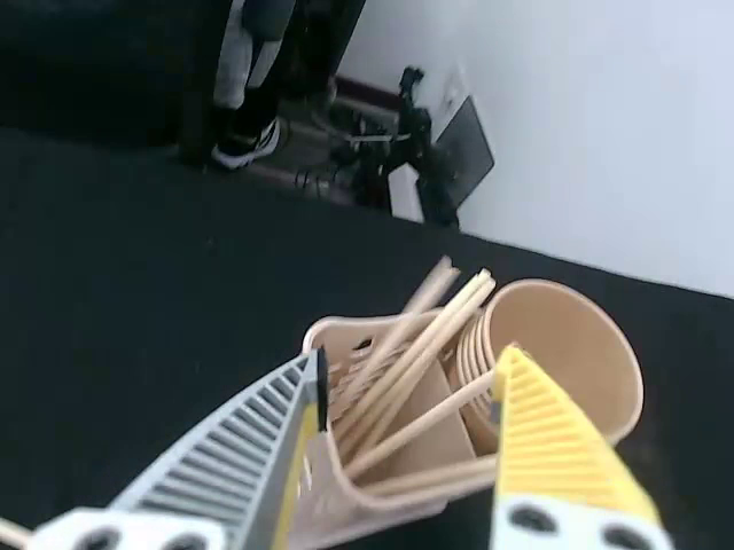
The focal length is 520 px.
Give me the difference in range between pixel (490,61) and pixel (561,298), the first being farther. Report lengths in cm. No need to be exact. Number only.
89
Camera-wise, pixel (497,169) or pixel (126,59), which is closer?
pixel (126,59)
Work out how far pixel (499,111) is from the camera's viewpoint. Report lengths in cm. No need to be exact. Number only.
109
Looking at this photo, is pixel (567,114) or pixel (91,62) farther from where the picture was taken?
pixel (567,114)
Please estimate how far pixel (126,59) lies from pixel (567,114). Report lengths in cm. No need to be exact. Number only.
71
